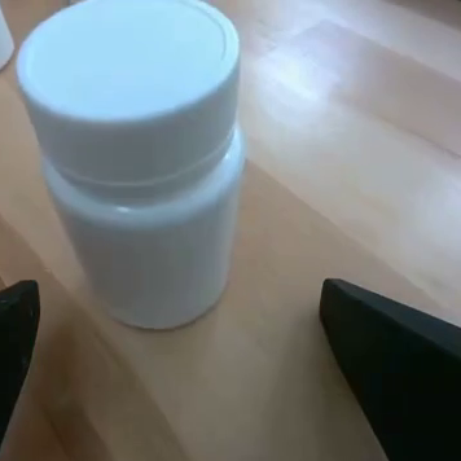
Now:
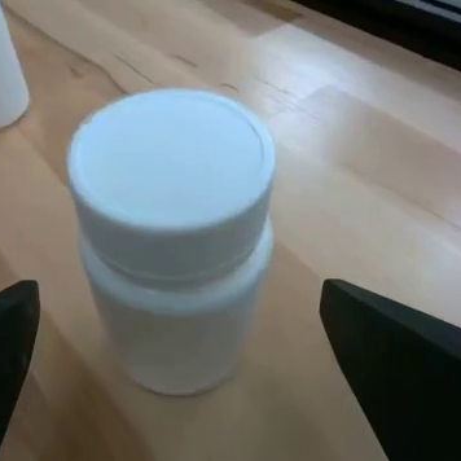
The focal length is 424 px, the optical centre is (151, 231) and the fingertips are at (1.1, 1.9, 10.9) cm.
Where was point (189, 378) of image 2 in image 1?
[172, 311]
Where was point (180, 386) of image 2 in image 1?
[165, 321]
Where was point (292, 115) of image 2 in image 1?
[286, 53]
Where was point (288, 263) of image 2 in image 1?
[280, 197]
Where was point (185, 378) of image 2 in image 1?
[168, 311]
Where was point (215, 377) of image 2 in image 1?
[199, 308]
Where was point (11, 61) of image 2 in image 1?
out of view
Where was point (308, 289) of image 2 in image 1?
[303, 221]
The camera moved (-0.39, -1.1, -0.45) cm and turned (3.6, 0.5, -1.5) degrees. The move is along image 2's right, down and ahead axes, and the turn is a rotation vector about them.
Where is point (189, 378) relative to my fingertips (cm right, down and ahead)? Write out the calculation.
In image 1: (172, 311)
Lens distortion: small
With the camera's turn undone = (172, 311) rotated by (-3.6, -0.5, 1.5) degrees = (166, 339)
Parallax in y = 339 - 378 = -39 px
Pixels from centre = 339 - 231 = 108 px
Depth = (focal length * move down - pixels from centre * move ahead) / parallax = (424 * (-1.1) - 108 * (-0.45)) / (-39) = (-466.4 - (-48.6)) / (-39) = -417.8 / (-39) = 10.7 cm
Right of the camera = (x - centre x) * depth / focal length = (189 - 151) * 10.7 / 424 = 1.0 cm
Down from the camera = (y - centre y) * depth / focal length = (378 - 231) * 10.7 / 424 = 3.7 cm
From the fingertips = (right, down, depth) - fingertips = (1.0, 3.7, 10.7) - (1.1, 1.9, 10.9) = (-0.1, 1.8, -0.2) cm
Is that point where the fingertips would close? maybe
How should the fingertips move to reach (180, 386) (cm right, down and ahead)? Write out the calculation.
In image 1: (165, 321)
Lens distortion: small
With the camera's turn undone = (165, 321) rotated by (-3.6, -0.5, 1.5) degrees = (159, 350)
Parallax in y = 350 - 386 = -36 px
Pixels from centre = 350 - 231 = 119 px
Depth = (focal length * move down - pixels from centre * move ahead) / parallax = (424 * (-1.1) - 119 * (-0.45)) / (-36) = (-466.4 - (-53.55)) / (-36) = -412.85 / (-36) = 11.5 cm
Right of the camera = (x - centre x) * depth / focal length = (180 - 151) * 11.5 / 424 = 0.8 cm
Down from the camera = (y - centre y) * depth / focal length = (386 - 231) * 11.5 / 424 = 4.2 cm
From the fingertips = (right, down, depth) - fingertips = (0.8, 4.2, 11.5) - (1.1, 1.9, 10.9) = (-0.3, 2.3, 0.6) cm
Is that point where the fingertips would close? no
